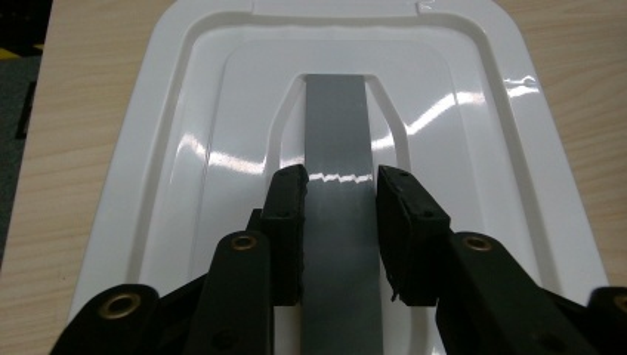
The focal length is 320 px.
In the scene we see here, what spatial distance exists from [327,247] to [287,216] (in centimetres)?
3.6

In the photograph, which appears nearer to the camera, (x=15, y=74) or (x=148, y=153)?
(x=148, y=153)

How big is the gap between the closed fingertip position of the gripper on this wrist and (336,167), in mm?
25

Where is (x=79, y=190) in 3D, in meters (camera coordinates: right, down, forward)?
(-0.122, 0.006, 0.166)

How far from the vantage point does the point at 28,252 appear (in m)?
0.15

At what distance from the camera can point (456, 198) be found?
170 mm

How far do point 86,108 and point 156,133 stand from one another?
2.06 inches

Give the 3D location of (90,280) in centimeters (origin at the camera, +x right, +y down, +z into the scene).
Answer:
(-10.0, 4.6, 14.3)

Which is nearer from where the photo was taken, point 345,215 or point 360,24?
point 345,215

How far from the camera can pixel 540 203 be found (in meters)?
0.16

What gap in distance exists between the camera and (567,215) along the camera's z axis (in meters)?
0.16

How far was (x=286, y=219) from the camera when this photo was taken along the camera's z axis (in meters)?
0.08

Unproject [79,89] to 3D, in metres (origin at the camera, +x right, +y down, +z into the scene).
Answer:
(-0.145, -0.054, 0.196)

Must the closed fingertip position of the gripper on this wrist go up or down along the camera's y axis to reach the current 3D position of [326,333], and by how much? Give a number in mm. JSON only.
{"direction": "down", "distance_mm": 38}

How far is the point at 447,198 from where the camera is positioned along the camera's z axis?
0.555ft

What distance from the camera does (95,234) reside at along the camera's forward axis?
152 millimetres

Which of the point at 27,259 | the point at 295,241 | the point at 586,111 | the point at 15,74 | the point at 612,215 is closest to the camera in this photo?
the point at 295,241

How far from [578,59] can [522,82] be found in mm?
75

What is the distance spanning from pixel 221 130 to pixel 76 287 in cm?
10.0

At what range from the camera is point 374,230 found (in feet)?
0.38

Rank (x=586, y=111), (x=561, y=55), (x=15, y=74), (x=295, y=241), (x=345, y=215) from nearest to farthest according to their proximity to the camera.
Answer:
(x=295, y=241), (x=345, y=215), (x=586, y=111), (x=561, y=55), (x=15, y=74)

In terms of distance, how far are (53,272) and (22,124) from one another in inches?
42.76

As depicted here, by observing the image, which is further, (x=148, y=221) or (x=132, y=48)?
(x=132, y=48)

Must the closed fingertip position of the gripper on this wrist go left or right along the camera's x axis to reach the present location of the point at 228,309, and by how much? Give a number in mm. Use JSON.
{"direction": "left", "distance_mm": 24}

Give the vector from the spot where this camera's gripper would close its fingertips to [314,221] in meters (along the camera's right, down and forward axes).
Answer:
(-0.009, 0.008, 0.004)

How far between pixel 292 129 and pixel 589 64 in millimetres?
220

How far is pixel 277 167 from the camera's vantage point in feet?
0.56
